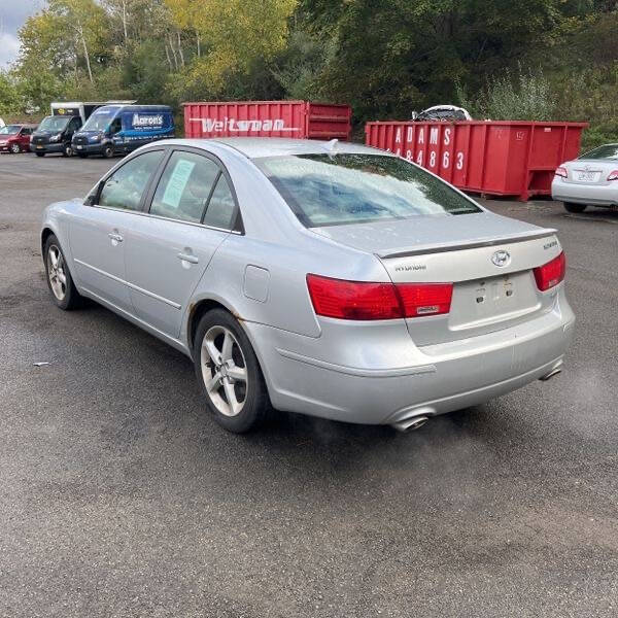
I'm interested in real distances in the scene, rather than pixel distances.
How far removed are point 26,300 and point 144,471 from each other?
12.0 feet

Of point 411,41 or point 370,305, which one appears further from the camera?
point 411,41

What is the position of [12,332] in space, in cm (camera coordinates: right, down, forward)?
(-236, 18, 542)

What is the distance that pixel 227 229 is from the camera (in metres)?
3.67

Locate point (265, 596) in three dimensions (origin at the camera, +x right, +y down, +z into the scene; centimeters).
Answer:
(-16, 106, 249)

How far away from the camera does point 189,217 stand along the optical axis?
158 inches

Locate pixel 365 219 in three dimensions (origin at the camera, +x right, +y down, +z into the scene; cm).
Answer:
(29, -46, 354)

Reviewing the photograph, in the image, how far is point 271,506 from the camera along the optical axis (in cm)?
307

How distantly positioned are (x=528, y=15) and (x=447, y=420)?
25.8 metres

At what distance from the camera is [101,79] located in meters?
58.7

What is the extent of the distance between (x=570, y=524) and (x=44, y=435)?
269 cm

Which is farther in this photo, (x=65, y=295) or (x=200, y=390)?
(x=65, y=295)

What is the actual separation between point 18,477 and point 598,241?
29.0ft

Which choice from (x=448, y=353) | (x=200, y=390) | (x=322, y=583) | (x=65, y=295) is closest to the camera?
(x=322, y=583)

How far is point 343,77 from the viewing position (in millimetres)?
28250

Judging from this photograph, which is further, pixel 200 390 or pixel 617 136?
pixel 617 136

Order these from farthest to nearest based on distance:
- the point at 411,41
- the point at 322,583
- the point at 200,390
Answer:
the point at 411,41, the point at 200,390, the point at 322,583

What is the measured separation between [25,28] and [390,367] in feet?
281

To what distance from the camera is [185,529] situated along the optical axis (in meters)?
2.89

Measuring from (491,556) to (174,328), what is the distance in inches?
87.7

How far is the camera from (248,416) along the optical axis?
11.6 feet

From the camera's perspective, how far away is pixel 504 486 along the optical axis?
10.7 ft

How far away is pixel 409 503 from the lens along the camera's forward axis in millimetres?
3107
